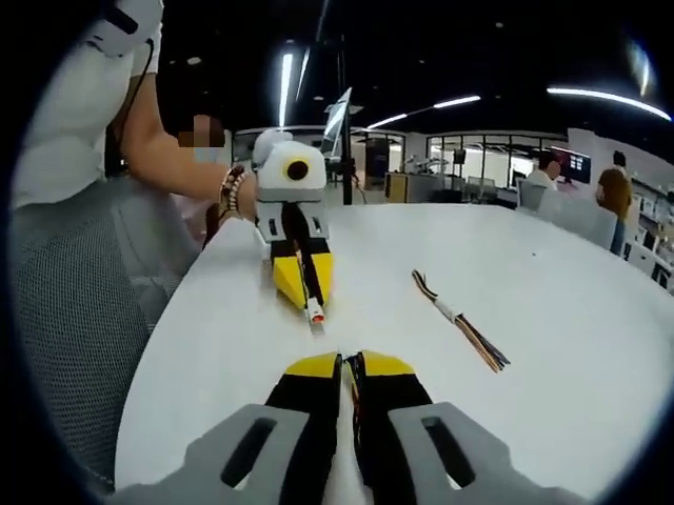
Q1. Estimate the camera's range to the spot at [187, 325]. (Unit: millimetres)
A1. 170mm

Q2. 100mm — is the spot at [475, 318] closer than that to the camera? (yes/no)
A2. no

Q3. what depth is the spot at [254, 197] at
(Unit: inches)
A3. 10.2in

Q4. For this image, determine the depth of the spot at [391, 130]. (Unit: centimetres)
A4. 566.6cm

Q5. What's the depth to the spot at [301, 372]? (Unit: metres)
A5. 0.087m

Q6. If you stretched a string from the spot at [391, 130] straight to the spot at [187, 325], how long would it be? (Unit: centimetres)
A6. 681.8cm

